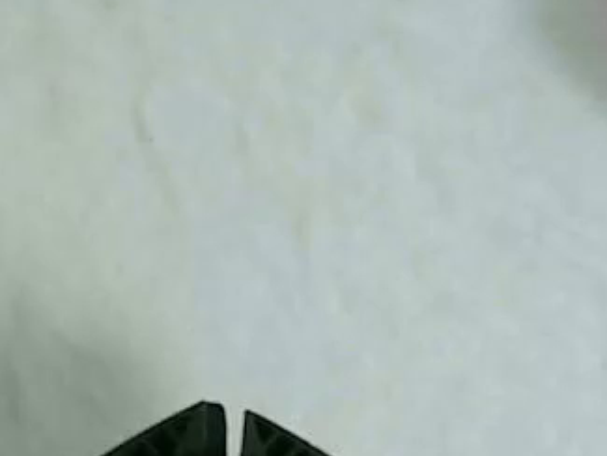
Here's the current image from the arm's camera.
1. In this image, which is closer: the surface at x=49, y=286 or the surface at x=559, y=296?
surface at x=49, y=286
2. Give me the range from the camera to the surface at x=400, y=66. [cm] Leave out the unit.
18.8
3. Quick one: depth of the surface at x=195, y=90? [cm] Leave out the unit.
17.2
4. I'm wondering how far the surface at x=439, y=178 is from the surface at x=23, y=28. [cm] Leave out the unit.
8.9
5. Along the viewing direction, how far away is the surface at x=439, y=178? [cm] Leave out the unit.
18.1
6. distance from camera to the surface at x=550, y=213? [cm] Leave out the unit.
18.5
